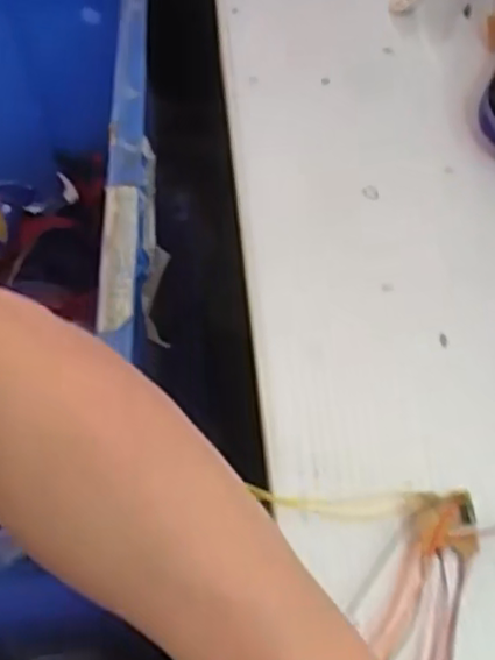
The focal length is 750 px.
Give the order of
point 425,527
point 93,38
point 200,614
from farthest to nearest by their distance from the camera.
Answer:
point 93,38 → point 425,527 → point 200,614

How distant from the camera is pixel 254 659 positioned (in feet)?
0.749

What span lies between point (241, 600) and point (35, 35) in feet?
1.773

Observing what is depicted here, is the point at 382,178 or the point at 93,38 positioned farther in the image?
the point at 93,38

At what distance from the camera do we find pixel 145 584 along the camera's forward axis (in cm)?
24.0

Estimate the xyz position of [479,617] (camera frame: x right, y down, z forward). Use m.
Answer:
(0.093, 0.114, 0.305)

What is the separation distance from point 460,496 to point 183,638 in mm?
138

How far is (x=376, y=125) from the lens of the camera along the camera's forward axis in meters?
0.437

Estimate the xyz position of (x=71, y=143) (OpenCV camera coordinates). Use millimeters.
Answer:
(-169, -181, 721)

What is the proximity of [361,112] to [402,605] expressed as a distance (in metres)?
0.283

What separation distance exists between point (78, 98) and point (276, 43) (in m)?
0.272

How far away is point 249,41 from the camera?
0.489 m

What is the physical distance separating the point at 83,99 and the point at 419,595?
543mm

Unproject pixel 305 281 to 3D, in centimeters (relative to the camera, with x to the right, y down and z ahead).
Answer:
(3.2, -2.7, 40.5)

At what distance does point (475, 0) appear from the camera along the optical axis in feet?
1.554

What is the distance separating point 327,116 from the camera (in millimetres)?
444

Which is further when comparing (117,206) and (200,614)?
(117,206)

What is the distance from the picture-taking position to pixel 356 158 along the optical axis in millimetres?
428

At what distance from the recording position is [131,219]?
16.82 inches

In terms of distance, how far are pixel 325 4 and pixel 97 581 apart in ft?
1.328

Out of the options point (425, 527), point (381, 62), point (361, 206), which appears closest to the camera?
point (425, 527)

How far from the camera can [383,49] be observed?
0.474 metres

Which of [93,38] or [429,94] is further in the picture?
[93,38]
